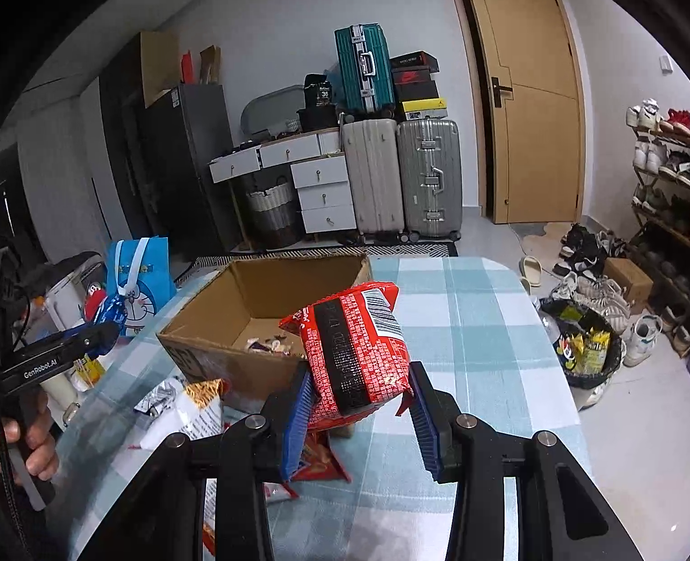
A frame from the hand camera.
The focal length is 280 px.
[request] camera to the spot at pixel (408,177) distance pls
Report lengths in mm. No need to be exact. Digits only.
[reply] 1496
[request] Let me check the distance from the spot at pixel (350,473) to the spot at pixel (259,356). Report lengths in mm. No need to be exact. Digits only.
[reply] 126
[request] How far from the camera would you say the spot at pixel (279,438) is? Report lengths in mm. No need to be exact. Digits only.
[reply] 66
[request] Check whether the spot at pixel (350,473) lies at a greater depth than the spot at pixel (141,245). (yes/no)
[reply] no
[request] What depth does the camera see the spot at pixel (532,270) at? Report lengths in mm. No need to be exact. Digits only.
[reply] 1149
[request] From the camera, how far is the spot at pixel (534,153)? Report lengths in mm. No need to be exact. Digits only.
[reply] 1473
